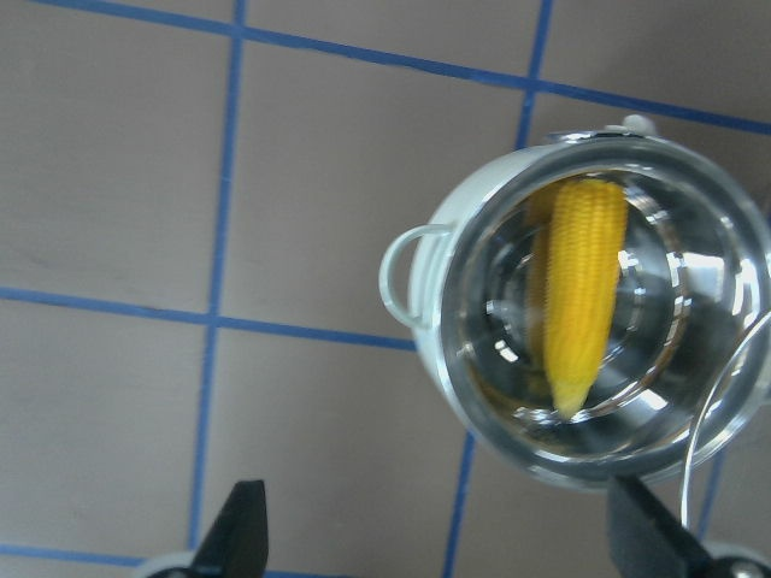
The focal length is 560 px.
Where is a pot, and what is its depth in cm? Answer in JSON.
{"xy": [694, 259], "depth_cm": 40.7}
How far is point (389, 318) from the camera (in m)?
0.488
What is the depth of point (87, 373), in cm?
47.4
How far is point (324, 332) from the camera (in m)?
0.485
